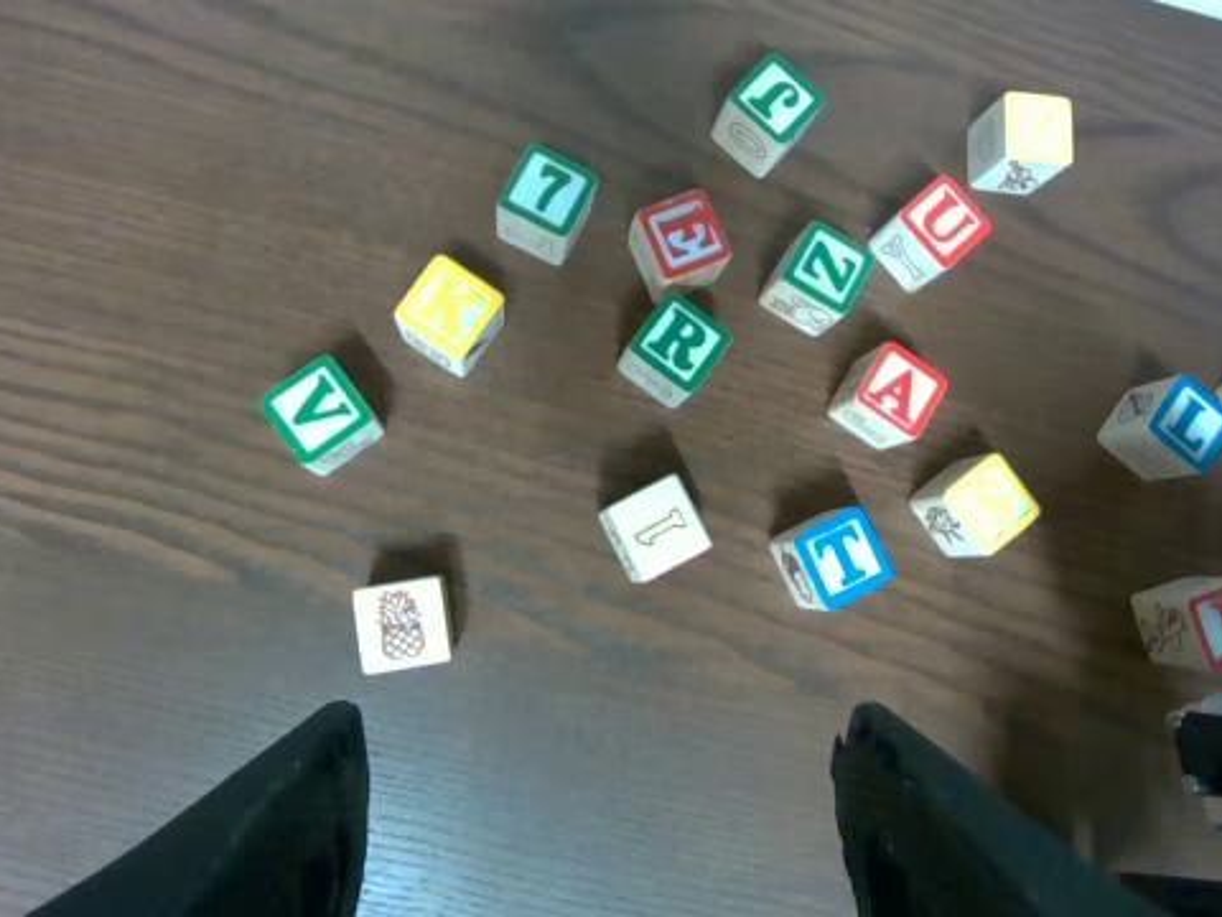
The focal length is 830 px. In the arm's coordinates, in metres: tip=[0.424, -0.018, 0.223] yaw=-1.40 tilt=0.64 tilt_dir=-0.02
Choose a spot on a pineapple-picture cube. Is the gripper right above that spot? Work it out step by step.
Pineapple-picture cube: at (400, 610)
Going straight down, the gripper lands at: (511, 644)
Error right in the picture ~ -0.040 m
Error up in the picture ~ 0.013 m
Picture right, in the arm's axes = (cos(yaw), sin(yaw)) = (cos(-1.40), sin(-1.40)) = (0.170, -0.985)
Picture up, in the arm's axes = (-sin(yaw), cos(yaw)) = (0.985, 0.170)
Move = error right * picture right + error up * picture up = -0.040 * (0.170, -0.985) + 0.013 * (0.985, 0.170) = (0.006, 0.042) m
Goal = tip + move = (0.424, -0.018) + (0.006, 0.042) = (0.430, 0.024) m
Length of the move = sqrt(0.006**2 + 0.042**2) = 0.042 m
Lined up (within 0.02 m)? 0.042 >= 0.02, so no
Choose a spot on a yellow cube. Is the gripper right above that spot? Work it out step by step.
Yellow cube: at (451, 309)
Going straight down, the gripper lands at: (511, 644)
Error right in the picture ~ -0.027 m
Error up in the picture ~ 0.122 m
Picture right, in the arm's axes = (cos(yaw), sin(yaw)) = (cos(-1.40), sin(-1.40)) = (0.170, -0.985)
Picture up, in the arm's axes = (-sin(yaw), cos(yaw)) = (0.985, 0.170)
Move = error right * picture right + error up * picture up = -0.027 * (0.170, -0.985) + 0.122 * (0.985, 0.170) = (0.116, 0.047) m
Goal = tip + move = (0.424, -0.018) + (0.116, 0.047) = (0.540, 0.029) m
Length of the move = sqrt(0.116**2 + 0.047**2) = 0.125 m
Lined up (within 0.02 m)? 0.125 >= 0.02, so no
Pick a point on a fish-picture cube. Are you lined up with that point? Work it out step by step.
Fish-picture cube: at (316, 408)
Going straight down, the gripper lands at: (511, 644)
Error right in the picture ~ -0.072 m
Error up in the picture ~ 0.083 m
Picture right, in the arm's axes = (cos(yaw), sin(yaw)) = (cos(-1.40), sin(-1.40)) = (0.170, -0.985)
Picture up, in the arm's axes = (-sin(yaw), cos(yaw)) = (0.985, 0.170)
Move = error right * picture right + error up * picture up = -0.072 * (0.170, -0.985) + 0.083 * (0.985, 0.170) = (0.070, 0.085) m
Goal = tip + move = (0.424, -0.018) + (0.070, 0.085) = (0.494, 0.067) m
Length of the move = sqrt(0.070**2 + 0.085**2) = 0.110 m
Lined up (within 0.02 m)? 0.110 >= 0.02, so no
